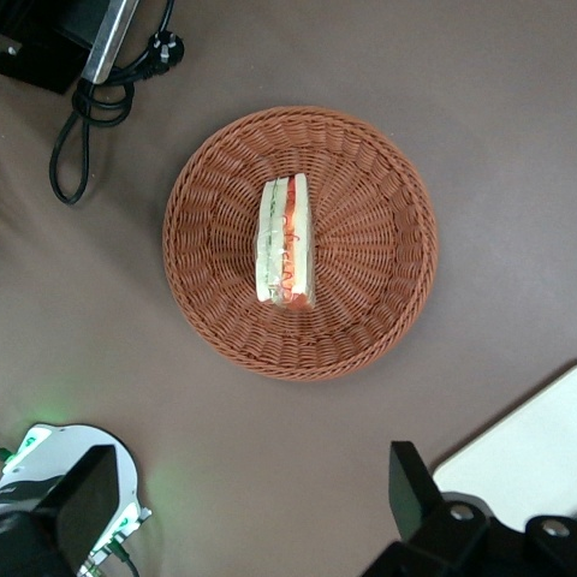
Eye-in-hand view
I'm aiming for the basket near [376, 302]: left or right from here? right
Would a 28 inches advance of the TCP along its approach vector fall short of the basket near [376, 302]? no
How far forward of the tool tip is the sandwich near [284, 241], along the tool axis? 30.9 centimetres
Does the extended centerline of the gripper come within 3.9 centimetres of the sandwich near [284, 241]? no
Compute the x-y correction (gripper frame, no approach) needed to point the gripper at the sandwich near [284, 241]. left: 1.6 centimetres and up: 5.5 centimetres
